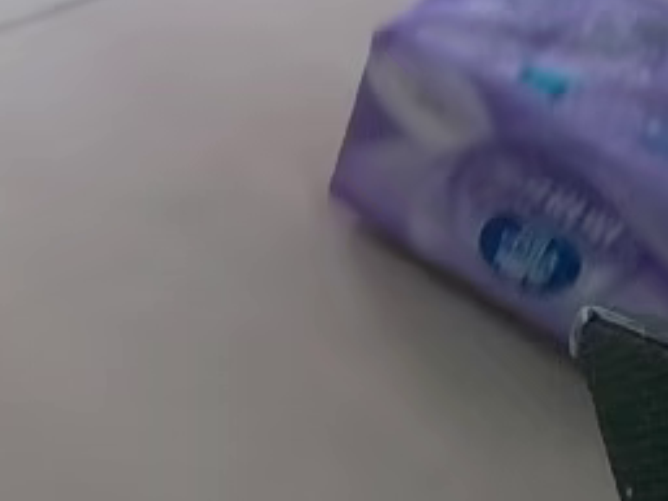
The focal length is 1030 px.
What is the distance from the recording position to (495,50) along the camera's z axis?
10.81 inches

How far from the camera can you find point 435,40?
0.272 m

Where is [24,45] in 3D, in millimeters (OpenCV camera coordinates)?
(-102, -69, 332)

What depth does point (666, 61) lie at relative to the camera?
0.289 metres

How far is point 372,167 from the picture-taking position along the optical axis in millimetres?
286

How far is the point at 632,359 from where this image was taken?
98 mm

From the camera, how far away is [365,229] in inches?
12.08

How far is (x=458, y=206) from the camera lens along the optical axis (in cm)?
27.9

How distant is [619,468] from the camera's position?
0.101 meters

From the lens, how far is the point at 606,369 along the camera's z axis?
0.338ft
